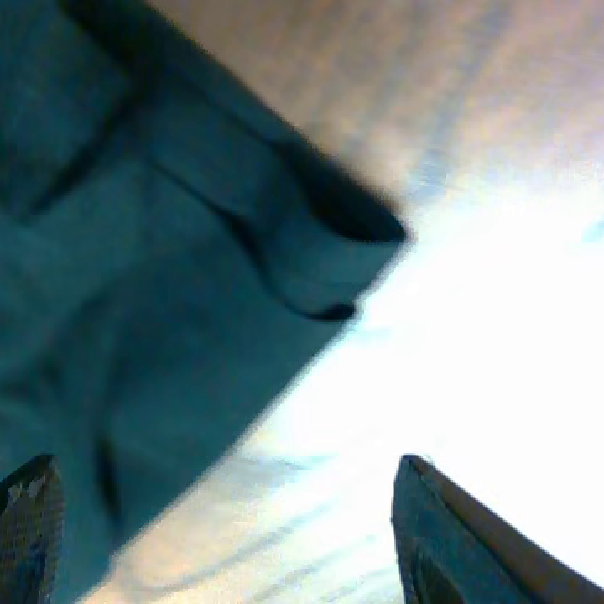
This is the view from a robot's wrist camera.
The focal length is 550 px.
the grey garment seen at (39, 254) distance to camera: 198 mm
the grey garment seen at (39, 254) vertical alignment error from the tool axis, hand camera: 4 mm up
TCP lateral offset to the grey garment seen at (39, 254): 69 mm to the left
